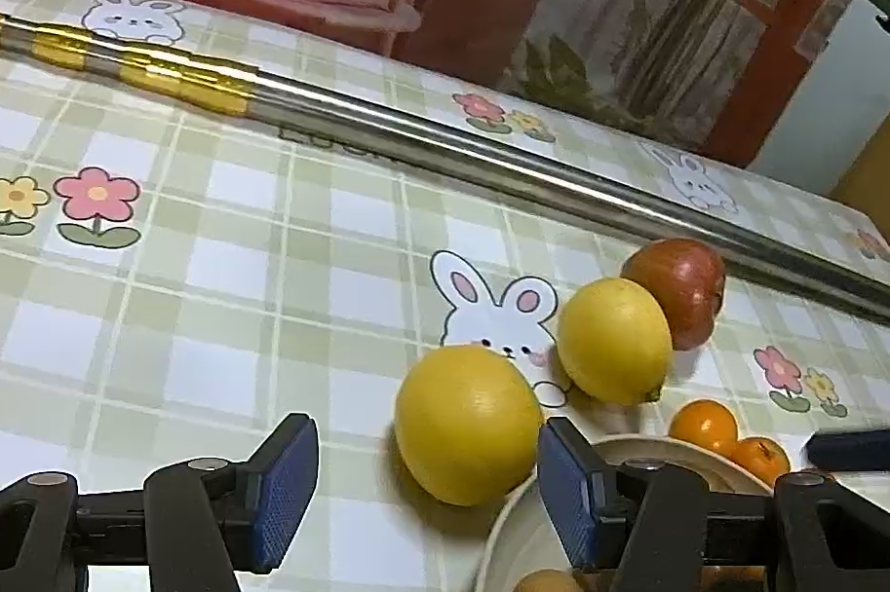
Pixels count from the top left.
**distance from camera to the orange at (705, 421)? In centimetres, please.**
The camera is 31.8 centimetres from the orange at (705, 421).

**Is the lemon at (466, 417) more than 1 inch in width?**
Yes

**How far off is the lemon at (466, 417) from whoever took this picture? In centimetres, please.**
It's 24.0 centimetres away.

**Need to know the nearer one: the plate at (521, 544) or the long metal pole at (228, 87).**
Should be the plate.

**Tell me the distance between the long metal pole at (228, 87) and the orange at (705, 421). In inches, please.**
Roughly 11.9 inches in a straight line.

